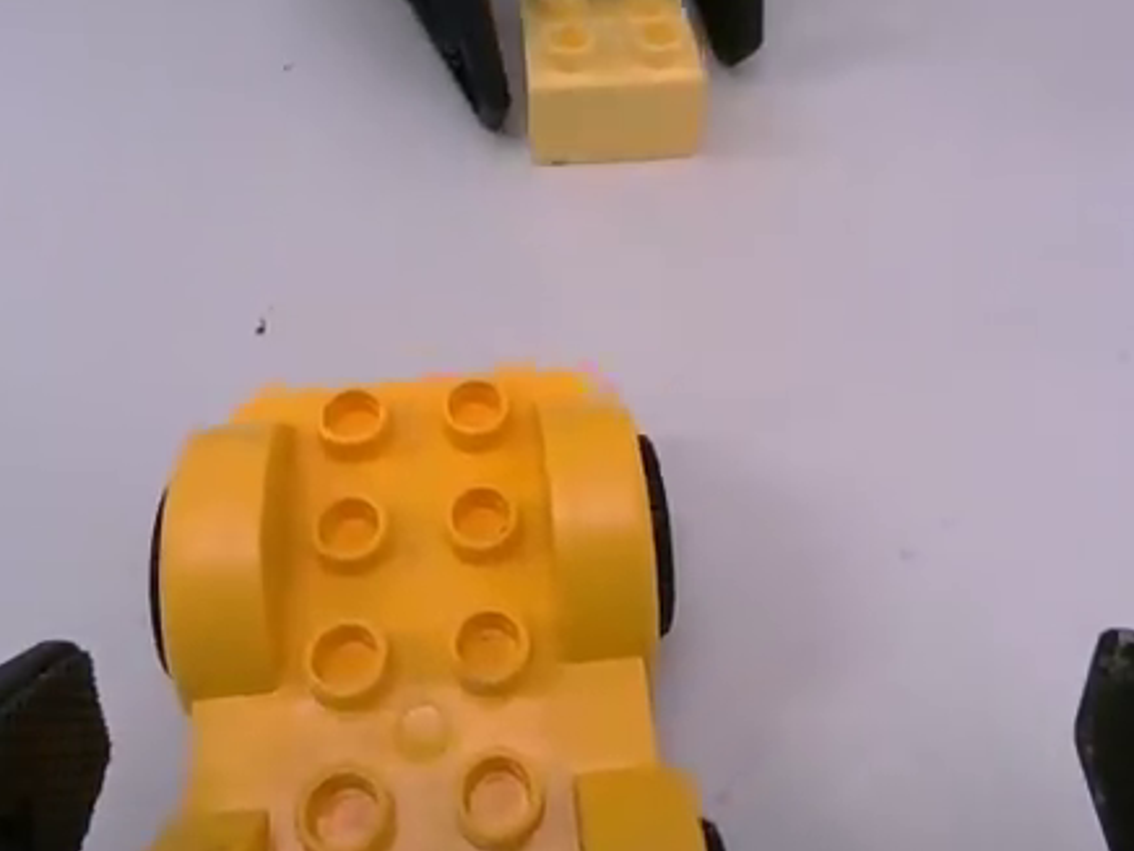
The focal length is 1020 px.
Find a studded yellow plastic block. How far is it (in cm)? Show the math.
Pixel: (407, 571)
Edges: (165, 653), (654, 653)
Apparent size = 654 - 165 = 489 px
Physical size ~ 5.5 cm
Distance = focal length * physical size / apparent size = 1020 * 5.5 / 489 = 11.5 cm
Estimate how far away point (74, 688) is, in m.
0.091
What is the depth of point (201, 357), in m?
0.167
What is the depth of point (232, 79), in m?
0.210
